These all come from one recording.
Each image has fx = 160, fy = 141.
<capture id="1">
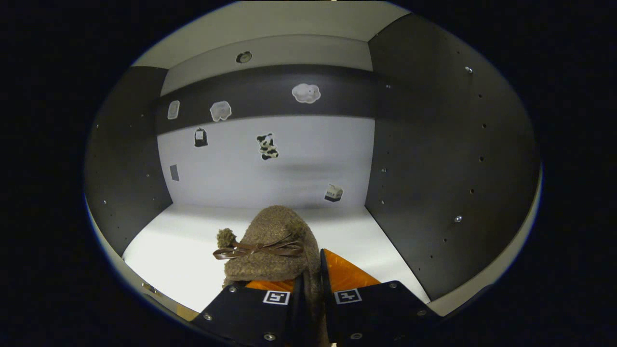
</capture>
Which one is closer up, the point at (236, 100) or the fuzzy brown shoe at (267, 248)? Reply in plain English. Comparing how far the point at (236, 100) and the fuzzy brown shoe at (267, 248) are from the camera, the nearer is the fuzzy brown shoe at (267, 248).
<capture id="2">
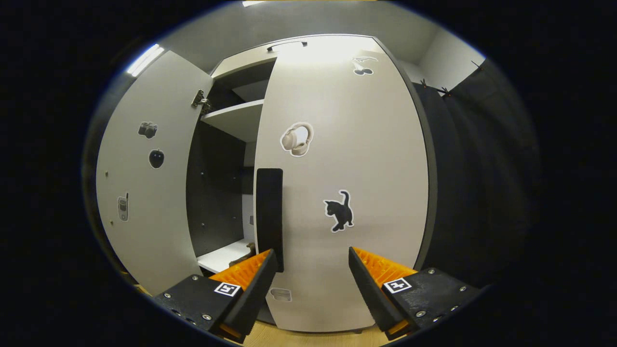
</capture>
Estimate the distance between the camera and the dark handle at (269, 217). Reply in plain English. The camera is separated from the dark handle at (269, 217) by 179mm.
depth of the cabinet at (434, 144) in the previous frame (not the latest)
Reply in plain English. The cabinet at (434, 144) in the previous frame (not the latest) is at a depth of 119mm.
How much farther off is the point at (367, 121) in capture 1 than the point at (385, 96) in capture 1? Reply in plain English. Measured from the camera, the point at (367, 121) in capture 1 sits behind the point at (385, 96) in capture 1 by 57mm.
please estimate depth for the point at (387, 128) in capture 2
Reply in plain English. The distance between the camera and the point at (387, 128) in capture 2 comes out to 191mm.
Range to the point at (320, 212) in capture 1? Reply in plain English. The point at (320, 212) in capture 1 appears at a camera distance of 309mm.
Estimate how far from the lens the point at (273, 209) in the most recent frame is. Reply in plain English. The distance between the camera and the point at (273, 209) in the most recent frame comes out to 179mm.
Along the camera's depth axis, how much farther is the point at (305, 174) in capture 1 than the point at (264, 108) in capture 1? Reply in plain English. Seen from the camera, the point at (305, 174) in capture 1 lies further off than the point at (264, 108) in capture 1 by about 55mm.
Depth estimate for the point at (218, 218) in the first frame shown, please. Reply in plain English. The point at (218, 218) in the first frame shown has a depth from the camera of 271mm.
